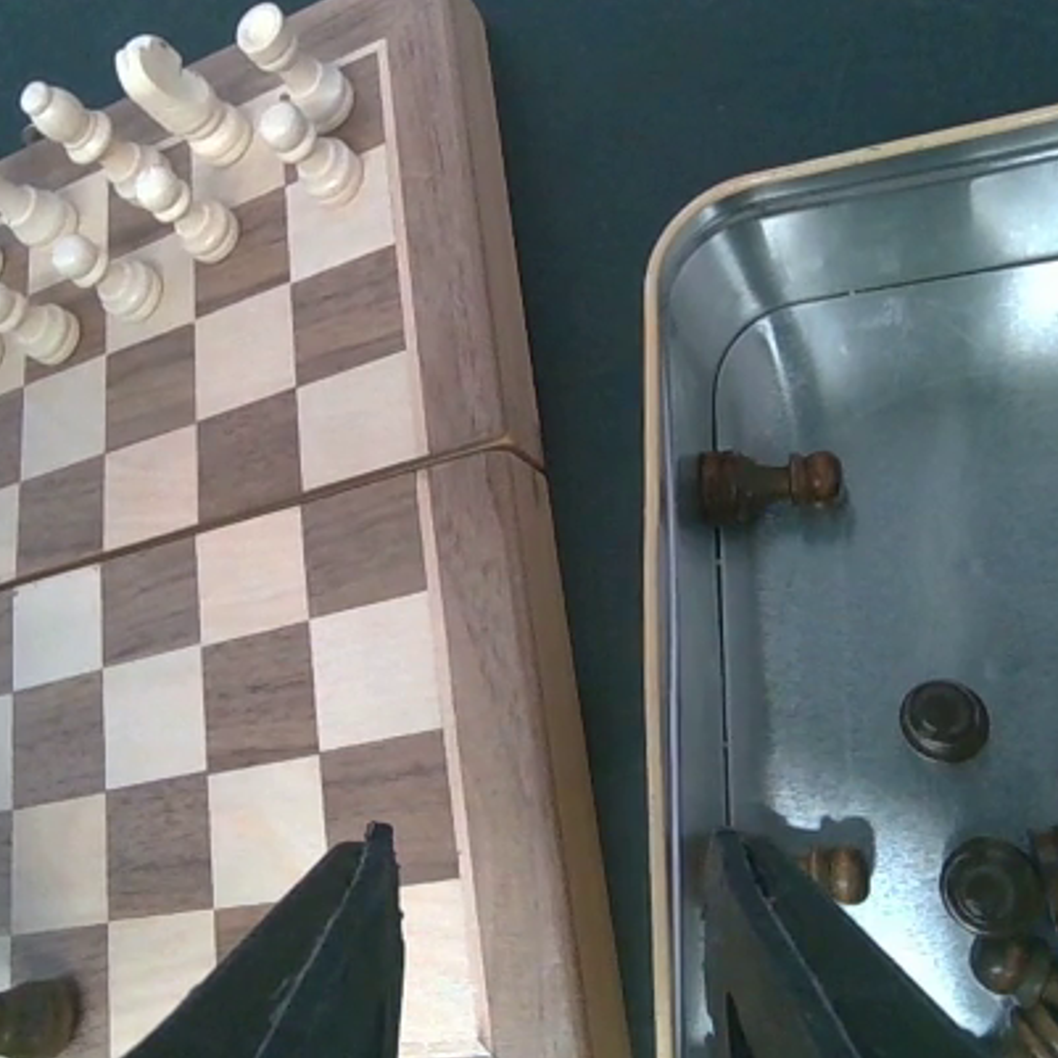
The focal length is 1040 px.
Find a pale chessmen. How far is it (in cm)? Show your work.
Pixel: (317, 88)
Endpoints: (246, 14), (344, 117)
Size in the image = √((344 − 246)² + (117 − 14)²) = 142 px
Physical size ≈ 3.3 cm
Depth = focal length × physical size ÷ size in the image = 1040 × 3.3 ÷ 142 = 24.2 cm
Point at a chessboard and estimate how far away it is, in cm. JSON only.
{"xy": [91, 639], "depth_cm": 26.0}
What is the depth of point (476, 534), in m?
0.222
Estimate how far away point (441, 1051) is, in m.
0.199
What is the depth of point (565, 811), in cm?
20.7
